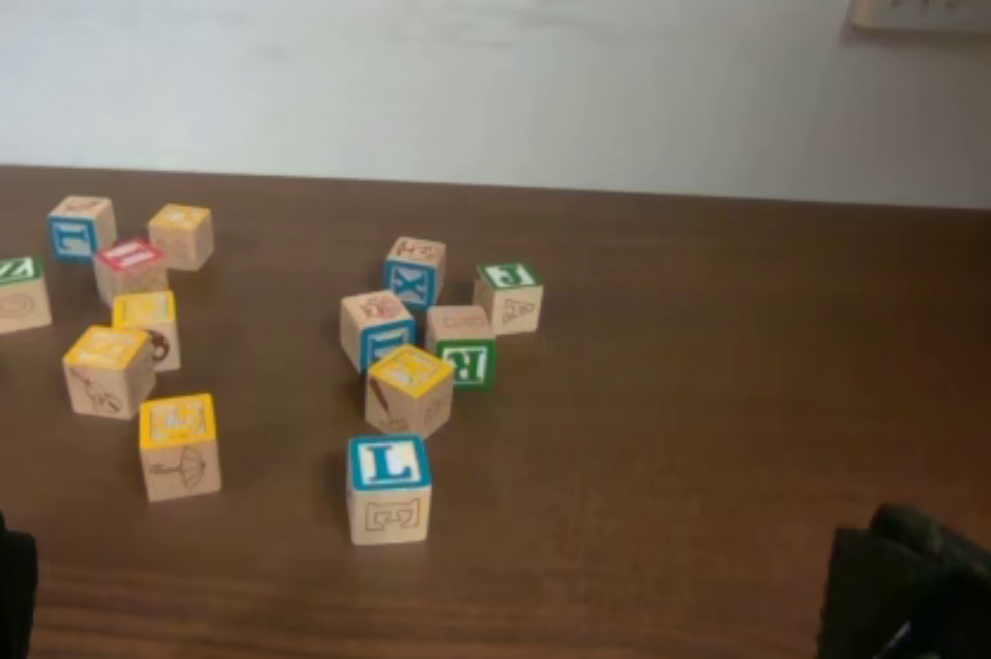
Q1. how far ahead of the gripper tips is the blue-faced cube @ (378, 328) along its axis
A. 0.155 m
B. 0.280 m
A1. B

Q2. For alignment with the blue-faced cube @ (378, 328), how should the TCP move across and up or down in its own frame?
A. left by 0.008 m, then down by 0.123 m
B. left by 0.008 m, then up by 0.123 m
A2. A

